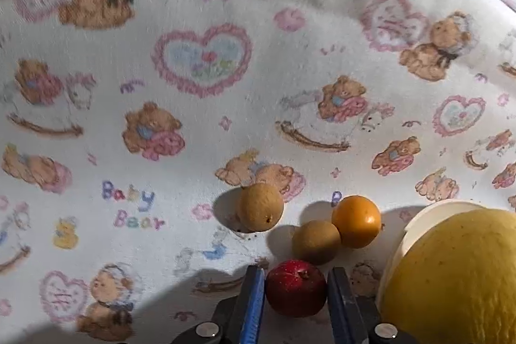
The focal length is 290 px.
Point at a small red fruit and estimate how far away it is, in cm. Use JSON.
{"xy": [294, 286], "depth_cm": 11.2}
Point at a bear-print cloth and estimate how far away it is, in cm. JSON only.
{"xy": [104, 82], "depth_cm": 9.1}
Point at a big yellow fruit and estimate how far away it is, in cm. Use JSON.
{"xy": [483, 280], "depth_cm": 7.9}
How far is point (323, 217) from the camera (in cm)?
17.1
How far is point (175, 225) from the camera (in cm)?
14.4
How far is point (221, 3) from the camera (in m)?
0.079
